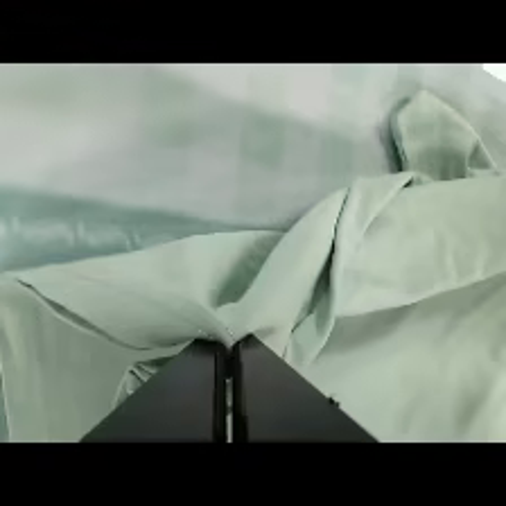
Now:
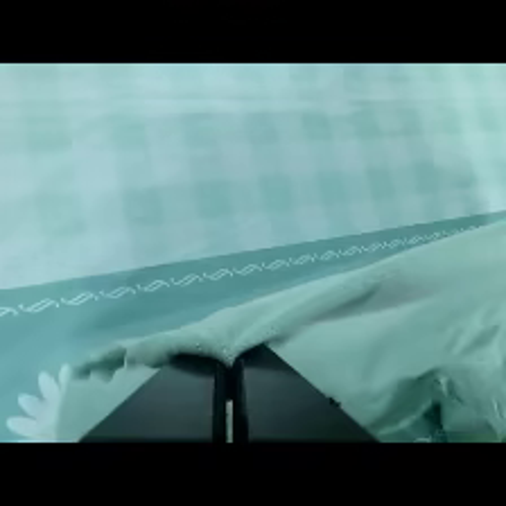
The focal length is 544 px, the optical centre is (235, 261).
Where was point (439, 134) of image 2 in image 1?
out of view
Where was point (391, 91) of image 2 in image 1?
out of view
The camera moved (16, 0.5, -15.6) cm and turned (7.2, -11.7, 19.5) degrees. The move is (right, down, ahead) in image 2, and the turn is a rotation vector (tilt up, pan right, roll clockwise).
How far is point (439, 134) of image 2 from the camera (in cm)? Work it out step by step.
Match in image 1: out of view, so can't triangulate
Depth ≈ 73.5 cm
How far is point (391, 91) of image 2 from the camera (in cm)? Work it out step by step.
Match in image 1: out of view, so can't triangulate
Depth ≈ 71.4 cm
